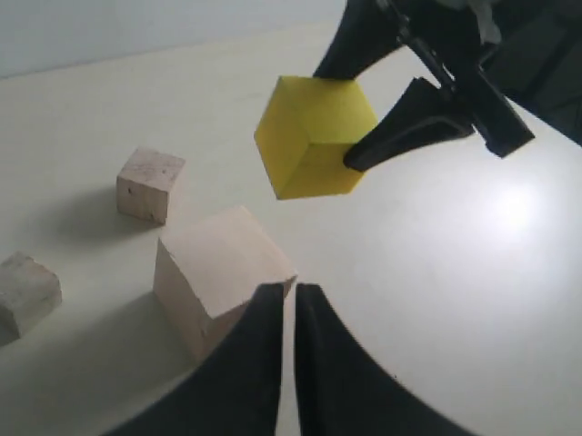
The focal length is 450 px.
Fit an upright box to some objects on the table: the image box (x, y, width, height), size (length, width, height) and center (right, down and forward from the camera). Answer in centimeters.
1. wooden block: [116, 148, 70, 76]; [4.9, 4.7, 5.0]; [-13.8, -2.9, 44.1] cm

